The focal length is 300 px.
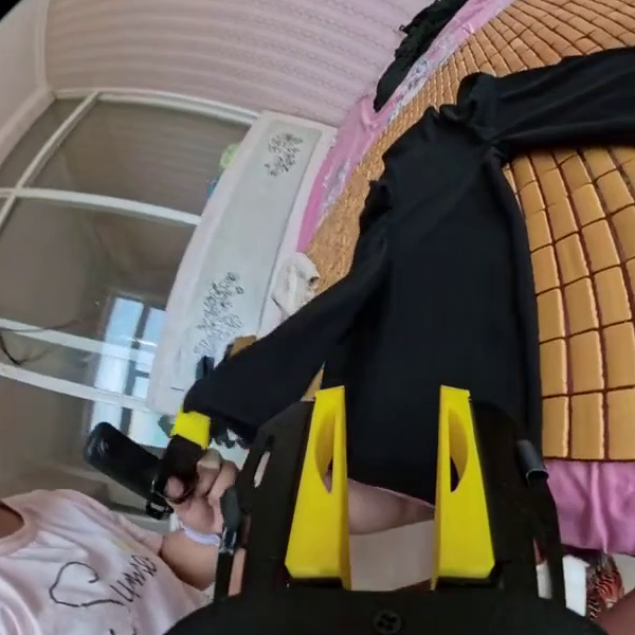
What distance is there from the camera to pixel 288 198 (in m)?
1.432

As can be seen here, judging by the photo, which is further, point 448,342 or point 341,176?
point 341,176

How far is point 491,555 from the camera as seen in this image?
0.042 m

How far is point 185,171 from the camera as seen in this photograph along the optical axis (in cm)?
207.1

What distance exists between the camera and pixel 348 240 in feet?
2.115

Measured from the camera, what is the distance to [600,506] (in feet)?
0.258

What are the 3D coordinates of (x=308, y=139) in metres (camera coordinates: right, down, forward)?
(-0.095, -1.005, 1.585)

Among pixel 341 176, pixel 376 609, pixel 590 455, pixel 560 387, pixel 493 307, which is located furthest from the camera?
pixel 341 176

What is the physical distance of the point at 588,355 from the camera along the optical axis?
115 mm

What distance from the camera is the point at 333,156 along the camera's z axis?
142.0cm

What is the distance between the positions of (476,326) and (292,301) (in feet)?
2.335

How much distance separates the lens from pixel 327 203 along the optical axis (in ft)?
3.640

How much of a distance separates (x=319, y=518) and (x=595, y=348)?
160mm

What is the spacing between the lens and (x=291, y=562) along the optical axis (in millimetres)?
51

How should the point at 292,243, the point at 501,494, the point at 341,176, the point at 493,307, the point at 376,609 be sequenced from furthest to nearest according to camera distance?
1. the point at 292,243
2. the point at 341,176
3. the point at 493,307
4. the point at 501,494
5. the point at 376,609

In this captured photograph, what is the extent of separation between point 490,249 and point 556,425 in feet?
0.508

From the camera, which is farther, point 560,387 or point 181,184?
point 181,184

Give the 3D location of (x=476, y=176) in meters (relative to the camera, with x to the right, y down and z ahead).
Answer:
(0.150, -0.153, 0.264)

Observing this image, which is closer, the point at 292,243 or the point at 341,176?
the point at 341,176

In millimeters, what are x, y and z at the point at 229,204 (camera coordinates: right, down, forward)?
(-422, -531, 1375)

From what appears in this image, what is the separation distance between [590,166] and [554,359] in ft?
0.478

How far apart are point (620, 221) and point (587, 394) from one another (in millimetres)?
108

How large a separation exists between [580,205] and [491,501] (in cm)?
20.3
